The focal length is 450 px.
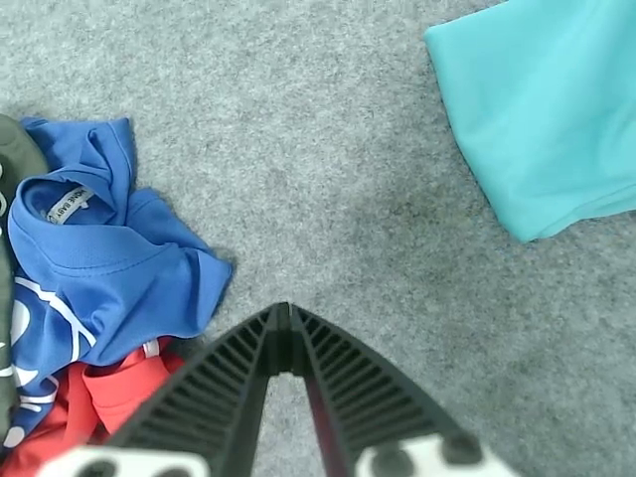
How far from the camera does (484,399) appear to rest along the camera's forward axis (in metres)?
0.234

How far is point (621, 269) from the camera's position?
23.9 centimetres

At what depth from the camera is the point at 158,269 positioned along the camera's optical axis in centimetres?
23.9

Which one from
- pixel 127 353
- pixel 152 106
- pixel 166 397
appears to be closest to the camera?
pixel 166 397

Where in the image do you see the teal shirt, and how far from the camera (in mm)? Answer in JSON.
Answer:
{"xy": [546, 110], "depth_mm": 249}

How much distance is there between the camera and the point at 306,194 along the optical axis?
27.6cm

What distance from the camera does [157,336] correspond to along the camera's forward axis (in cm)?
23.0

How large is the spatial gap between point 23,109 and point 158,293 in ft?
0.649

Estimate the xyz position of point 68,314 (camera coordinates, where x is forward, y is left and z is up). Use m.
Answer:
(0.230, 0.127, -0.038)

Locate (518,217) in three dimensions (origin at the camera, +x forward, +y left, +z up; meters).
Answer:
(0.223, -0.100, 0.011)

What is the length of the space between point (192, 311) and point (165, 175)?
99 mm

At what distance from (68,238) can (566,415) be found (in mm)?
261

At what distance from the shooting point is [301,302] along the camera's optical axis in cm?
26.0

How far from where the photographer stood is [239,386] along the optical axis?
0.319 feet

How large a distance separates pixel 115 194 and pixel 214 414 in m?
0.229

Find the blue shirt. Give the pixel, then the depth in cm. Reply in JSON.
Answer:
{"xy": [108, 268], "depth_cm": 21.9}

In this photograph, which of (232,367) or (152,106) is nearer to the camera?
(232,367)

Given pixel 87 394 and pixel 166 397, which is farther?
pixel 87 394

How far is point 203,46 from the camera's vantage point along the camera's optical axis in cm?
31.4

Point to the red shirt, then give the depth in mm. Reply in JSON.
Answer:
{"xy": [108, 397], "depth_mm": 225}
